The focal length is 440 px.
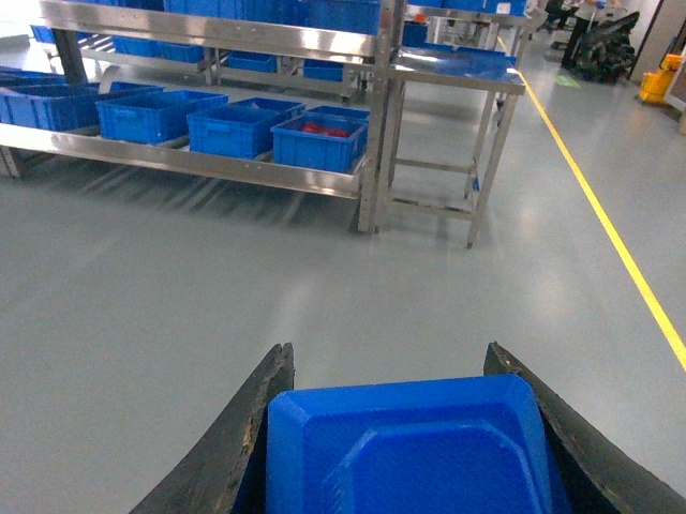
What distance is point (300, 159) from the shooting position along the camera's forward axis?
186.0cm

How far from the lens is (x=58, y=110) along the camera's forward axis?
1.951 m

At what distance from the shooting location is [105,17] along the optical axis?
1634 mm

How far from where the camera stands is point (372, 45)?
1.562 m

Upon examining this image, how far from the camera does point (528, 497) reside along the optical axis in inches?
2.42

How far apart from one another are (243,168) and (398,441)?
76.70 inches

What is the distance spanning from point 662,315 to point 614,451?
7.096ft

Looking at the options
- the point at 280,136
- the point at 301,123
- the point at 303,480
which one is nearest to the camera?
the point at 303,480

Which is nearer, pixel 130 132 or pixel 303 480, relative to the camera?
pixel 303 480

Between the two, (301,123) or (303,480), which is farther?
(301,123)

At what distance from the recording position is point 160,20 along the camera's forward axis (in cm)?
161.1

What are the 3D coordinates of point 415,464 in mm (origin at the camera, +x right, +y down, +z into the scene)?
(9, 28, 61)

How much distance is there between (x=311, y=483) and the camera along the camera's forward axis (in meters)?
0.061

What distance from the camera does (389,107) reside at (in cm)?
181.7

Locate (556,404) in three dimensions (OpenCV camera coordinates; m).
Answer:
(0.035, 0.023, 0.073)

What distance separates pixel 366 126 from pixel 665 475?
5.580 feet
